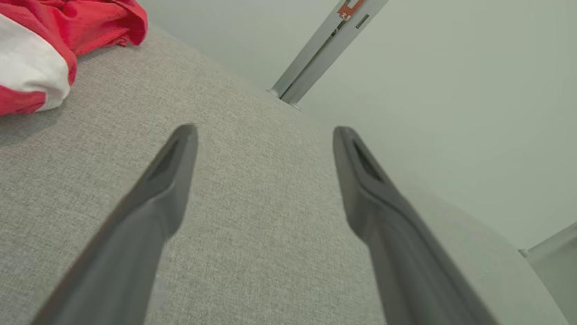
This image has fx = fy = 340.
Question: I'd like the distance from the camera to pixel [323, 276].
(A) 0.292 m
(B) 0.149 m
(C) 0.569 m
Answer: (A) 0.292 m

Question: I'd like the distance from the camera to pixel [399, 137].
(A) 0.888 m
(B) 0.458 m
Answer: (A) 0.888 m

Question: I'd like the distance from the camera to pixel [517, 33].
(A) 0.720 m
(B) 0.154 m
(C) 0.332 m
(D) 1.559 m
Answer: (A) 0.720 m

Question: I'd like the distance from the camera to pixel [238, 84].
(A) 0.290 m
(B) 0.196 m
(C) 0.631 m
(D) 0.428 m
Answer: (D) 0.428 m

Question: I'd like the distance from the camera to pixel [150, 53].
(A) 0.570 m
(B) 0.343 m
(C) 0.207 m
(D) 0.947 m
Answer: (B) 0.343 m

